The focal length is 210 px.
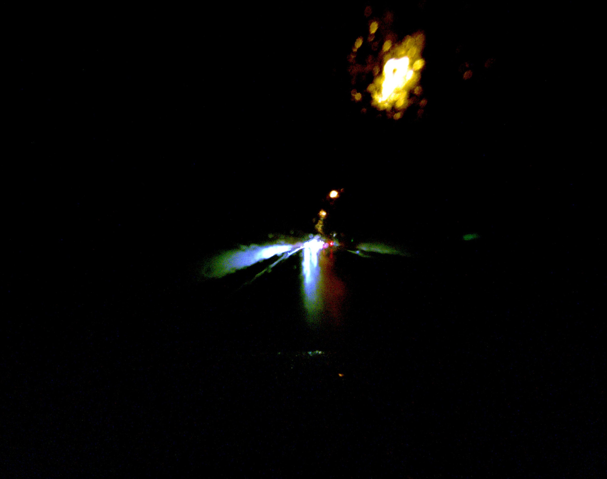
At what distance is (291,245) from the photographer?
3934 centimetres

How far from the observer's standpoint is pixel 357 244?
30076 mm

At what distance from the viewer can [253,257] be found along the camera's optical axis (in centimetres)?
1363

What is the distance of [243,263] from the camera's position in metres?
11.5

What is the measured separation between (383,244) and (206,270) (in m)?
15.9

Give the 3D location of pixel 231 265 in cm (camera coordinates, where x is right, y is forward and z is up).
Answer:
(-334, 965, -105)

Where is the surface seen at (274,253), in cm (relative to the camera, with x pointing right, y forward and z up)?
(-305, 2137, -120)

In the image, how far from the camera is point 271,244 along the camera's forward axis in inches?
806

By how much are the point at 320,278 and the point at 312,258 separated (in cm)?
946

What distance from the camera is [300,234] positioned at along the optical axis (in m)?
57.6

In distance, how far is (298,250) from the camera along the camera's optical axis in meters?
36.4

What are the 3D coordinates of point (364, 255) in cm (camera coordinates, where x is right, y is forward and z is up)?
(550, 1974, -131)

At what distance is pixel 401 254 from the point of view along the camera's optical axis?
605 inches

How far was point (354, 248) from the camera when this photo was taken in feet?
103
